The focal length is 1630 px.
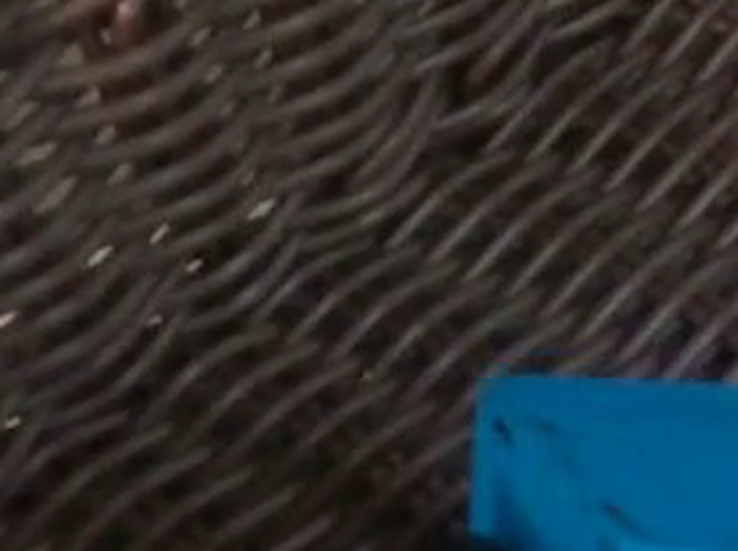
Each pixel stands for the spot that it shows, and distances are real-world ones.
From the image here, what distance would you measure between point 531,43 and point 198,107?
0.188ft

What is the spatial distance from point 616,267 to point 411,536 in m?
0.047

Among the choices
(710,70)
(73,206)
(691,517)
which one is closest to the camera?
(691,517)

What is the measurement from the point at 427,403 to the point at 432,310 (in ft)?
0.043

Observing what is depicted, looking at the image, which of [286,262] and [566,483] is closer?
[566,483]

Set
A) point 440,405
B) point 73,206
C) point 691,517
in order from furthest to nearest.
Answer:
point 440,405
point 73,206
point 691,517

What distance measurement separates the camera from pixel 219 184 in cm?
19.5

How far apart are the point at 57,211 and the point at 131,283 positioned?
0.054 ft

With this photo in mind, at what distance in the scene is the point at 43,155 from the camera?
0.571 ft

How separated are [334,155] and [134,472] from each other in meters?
0.047

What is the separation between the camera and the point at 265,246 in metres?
0.204

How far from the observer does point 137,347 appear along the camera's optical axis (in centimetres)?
19.7

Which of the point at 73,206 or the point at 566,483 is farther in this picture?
the point at 73,206

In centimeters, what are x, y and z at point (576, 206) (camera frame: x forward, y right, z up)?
(22.1, 2.8, 0.9)

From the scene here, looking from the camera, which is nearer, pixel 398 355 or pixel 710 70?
pixel 398 355

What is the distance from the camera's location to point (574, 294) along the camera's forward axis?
0.214 metres

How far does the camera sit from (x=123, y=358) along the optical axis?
196 millimetres

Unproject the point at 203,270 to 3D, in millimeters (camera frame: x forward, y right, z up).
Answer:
(200, -20, 1)

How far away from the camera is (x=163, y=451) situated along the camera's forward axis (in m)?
0.198

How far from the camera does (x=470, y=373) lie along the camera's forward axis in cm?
20.7

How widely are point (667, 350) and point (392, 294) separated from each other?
0.114 feet

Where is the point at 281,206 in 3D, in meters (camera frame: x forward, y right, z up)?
(0.203, -0.011, 0.009)

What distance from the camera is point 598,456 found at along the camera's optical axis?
0.112m
